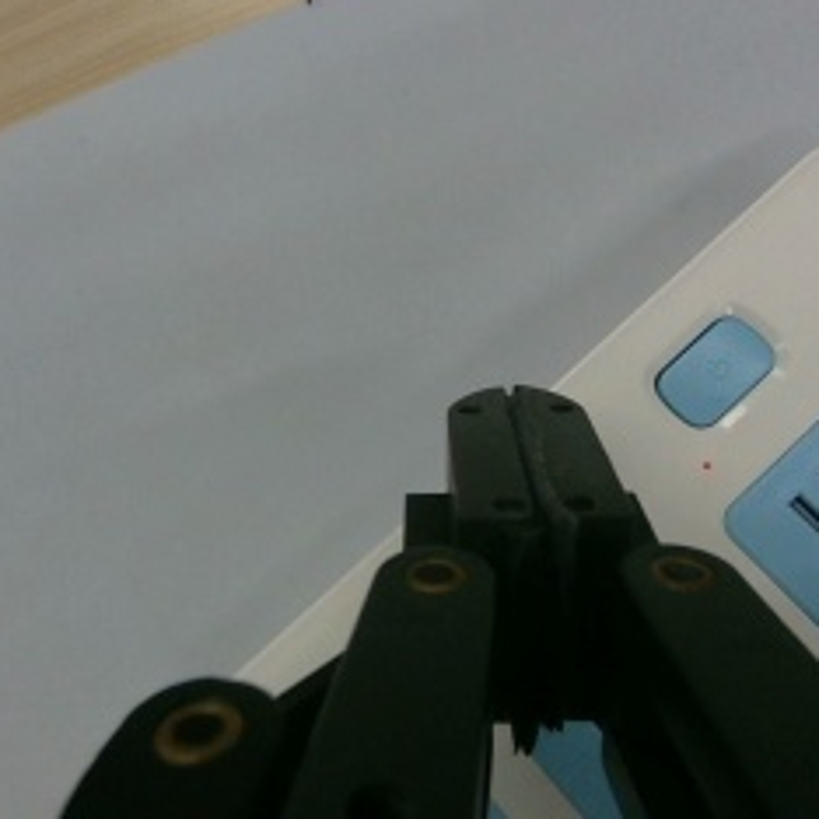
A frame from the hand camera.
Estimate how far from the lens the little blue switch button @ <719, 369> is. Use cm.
That's 11.7 centimeters.
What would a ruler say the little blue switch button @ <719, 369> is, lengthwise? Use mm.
It's about 18 millimeters long.
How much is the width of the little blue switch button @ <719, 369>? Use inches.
Just about 0.5 inches.
